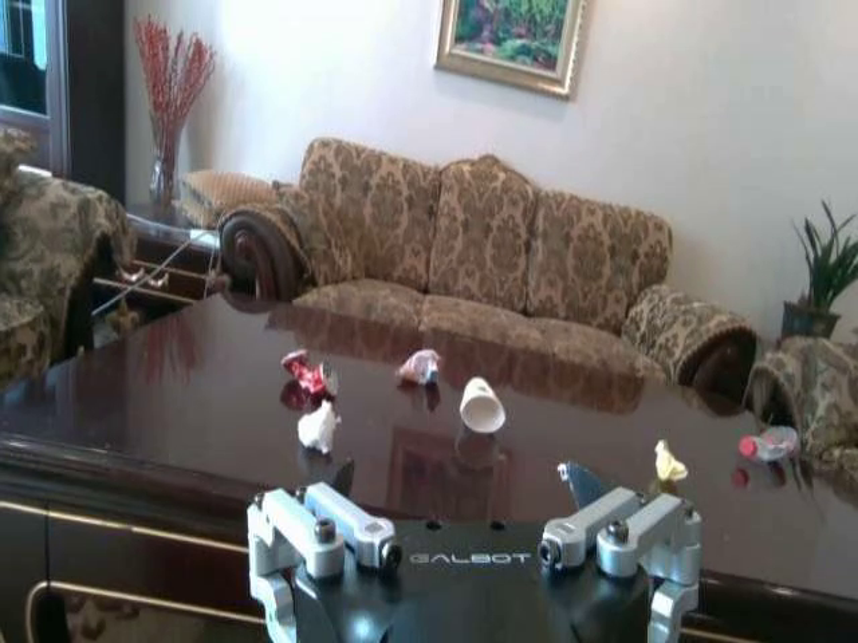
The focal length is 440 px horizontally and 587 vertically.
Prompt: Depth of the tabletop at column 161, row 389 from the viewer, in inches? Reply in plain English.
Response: Seen from the camera, the tabletop at column 161, row 389 lies at a depth of 30 in.

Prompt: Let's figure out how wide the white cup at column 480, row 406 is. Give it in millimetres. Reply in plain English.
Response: The true width of the white cup at column 480, row 406 is 79 mm.

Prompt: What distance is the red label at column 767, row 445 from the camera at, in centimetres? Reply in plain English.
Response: The red label at column 767, row 445 has a depth from the camera of 99 cm.

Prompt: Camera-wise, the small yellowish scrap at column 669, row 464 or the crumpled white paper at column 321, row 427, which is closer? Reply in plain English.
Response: Depth-wise, of the small yellowish scrap at column 669, row 464 and the crumpled white paper at column 321, row 427, the nearer is the crumpled white paper.

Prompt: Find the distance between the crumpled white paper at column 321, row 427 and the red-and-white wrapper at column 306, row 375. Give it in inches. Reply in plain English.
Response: The red-and-white wrapper at column 306, row 375 lies at a distance from the crumpled white paper at column 321, row 427 of about 8 in.

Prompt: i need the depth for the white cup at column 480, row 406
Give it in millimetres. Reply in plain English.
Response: In camera coordinates, the white cup at column 480, row 406 has a depth of 859 mm.

